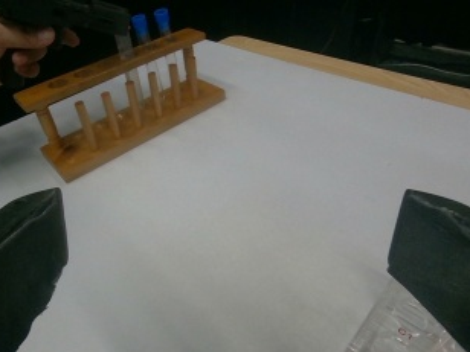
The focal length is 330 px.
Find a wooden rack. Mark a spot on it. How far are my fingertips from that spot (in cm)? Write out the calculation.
Where the fingertips would meet: pixel (219, 201), depth ≈ 11.2 cm
Wooden rack: pixel (78, 151), depth ≈ 37.6 cm
Forward = object depth - fingertip depth = 37.6 - 11.2 = 26.4 cm
Right of the fingertips ≈ -13.9 cm
Down from the fingertips ≈ -4.2 cm
Distance = √(forward² + right² + down²) = √(26.4² + (-13.9)² + (-4.2)²) = 30.1 cm
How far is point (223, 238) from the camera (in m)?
0.283
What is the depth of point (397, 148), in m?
0.347
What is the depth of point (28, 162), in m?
0.397
